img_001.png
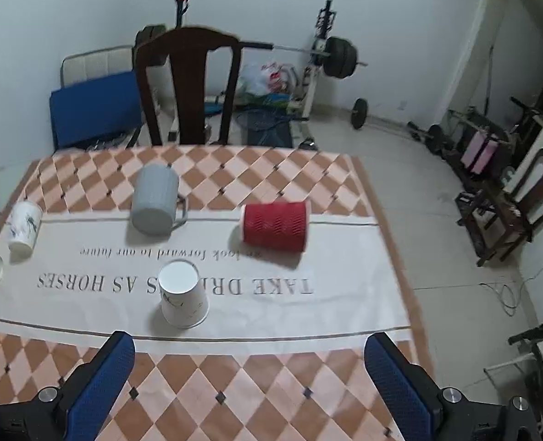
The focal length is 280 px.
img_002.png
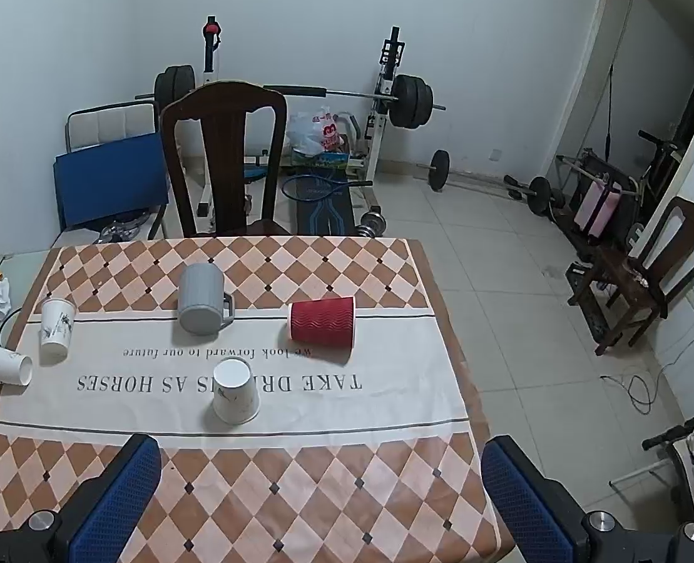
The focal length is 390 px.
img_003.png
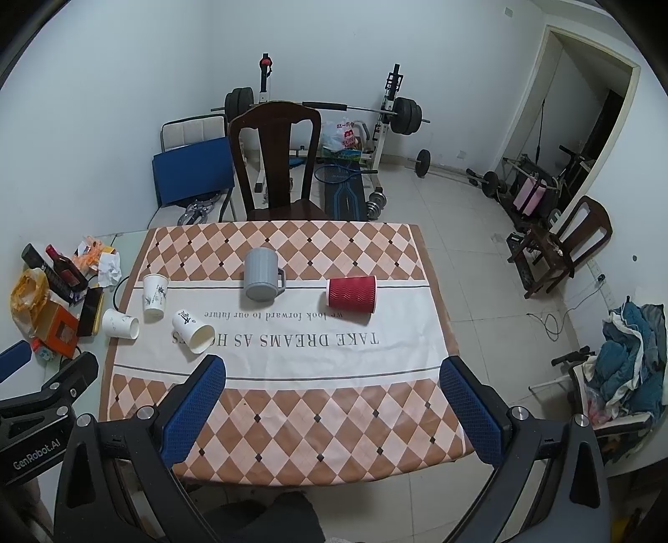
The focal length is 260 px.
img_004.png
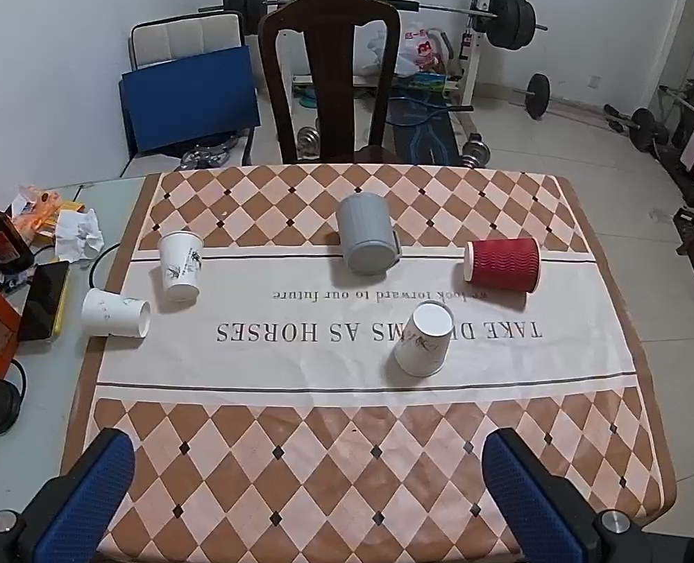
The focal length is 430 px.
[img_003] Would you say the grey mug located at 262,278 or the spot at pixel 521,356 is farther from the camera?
the spot at pixel 521,356
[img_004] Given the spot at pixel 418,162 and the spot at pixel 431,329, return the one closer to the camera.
the spot at pixel 431,329
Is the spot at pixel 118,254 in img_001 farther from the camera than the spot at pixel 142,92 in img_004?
no
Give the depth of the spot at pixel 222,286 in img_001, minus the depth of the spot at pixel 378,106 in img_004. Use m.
-0.885 metres
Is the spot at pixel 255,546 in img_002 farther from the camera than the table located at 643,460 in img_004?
no
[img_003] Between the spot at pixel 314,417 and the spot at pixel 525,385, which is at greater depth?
the spot at pixel 525,385
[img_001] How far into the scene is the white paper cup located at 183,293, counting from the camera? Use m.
approximately 0.318 metres
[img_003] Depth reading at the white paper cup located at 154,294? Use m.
approximately 0.510 metres
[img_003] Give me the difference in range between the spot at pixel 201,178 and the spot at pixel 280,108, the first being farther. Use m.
approximately 0.262 metres
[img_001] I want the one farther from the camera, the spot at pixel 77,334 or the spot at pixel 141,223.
the spot at pixel 141,223
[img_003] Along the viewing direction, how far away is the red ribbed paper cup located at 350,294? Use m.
approximately 0.559 metres
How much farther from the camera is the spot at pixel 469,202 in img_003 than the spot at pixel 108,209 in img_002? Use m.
0.987 metres
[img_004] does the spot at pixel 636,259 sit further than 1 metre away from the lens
yes
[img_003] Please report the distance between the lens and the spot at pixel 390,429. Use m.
approximately 0.462 metres
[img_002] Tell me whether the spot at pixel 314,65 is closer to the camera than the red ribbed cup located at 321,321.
no
